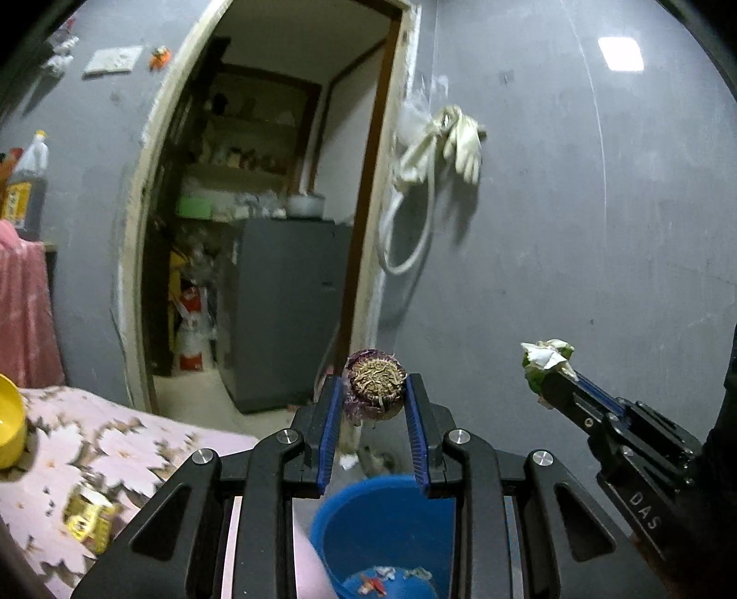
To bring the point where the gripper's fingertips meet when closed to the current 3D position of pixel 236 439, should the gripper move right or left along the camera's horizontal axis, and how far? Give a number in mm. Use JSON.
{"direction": "left", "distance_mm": 189}

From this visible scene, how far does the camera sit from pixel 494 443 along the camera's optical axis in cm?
63.7

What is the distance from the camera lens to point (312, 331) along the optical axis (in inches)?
48.23

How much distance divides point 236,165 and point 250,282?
3.816 ft

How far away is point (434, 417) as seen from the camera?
0.301 feet

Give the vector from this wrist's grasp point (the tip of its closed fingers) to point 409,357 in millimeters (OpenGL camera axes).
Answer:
(131, -121, -788)

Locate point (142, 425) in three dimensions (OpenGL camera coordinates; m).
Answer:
(-0.301, -0.153, -0.260)

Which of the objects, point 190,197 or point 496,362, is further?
point 190,197

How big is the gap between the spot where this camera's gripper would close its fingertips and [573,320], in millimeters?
569

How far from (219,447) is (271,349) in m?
0.852

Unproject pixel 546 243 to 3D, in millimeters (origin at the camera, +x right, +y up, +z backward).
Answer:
(403, 154, -544)

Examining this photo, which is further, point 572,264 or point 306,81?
point 306,81

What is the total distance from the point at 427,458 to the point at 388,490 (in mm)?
412

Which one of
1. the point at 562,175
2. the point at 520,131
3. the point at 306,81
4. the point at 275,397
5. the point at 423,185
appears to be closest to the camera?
the point at 562,175

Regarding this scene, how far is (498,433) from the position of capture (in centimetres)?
63.1

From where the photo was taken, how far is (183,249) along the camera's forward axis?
1.349 meters

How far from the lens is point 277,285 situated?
1085mm

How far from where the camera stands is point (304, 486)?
0.222 feet

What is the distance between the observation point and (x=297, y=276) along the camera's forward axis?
3.711 feet

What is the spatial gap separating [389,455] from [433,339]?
1.578 ft

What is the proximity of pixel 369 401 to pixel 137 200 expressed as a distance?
2.350 ft

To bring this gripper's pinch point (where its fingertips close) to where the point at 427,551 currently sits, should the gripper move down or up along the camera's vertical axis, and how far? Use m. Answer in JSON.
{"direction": "down", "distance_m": 0.433}

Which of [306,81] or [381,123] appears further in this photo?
[306,81]

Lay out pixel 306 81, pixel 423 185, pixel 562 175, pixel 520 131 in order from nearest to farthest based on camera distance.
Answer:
1. pixel 562 175
2. pixel 520 131
3. pixel 423 185
4. pixel 306 81

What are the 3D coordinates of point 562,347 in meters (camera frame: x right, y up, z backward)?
(0.118, -0.023, -0.144)

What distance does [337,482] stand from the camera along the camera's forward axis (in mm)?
841

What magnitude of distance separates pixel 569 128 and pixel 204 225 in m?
1.876
